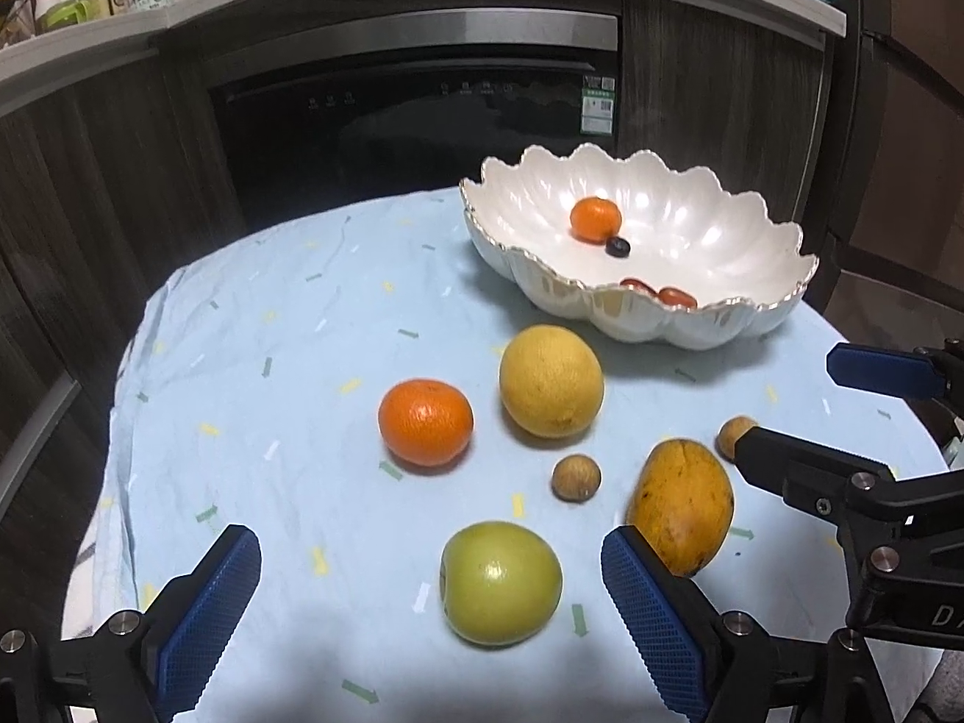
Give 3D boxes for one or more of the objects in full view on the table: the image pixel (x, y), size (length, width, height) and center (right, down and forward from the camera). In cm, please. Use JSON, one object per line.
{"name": "green apple", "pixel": [501, 582], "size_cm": [4.1, 4.0, 4.4], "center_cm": [0.8, 8.7, 15.3]}
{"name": "yellow lemon", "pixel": [551, 384], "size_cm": [4.9, 4.2, 4.9], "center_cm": [3.4, 1.7, 22.8]}

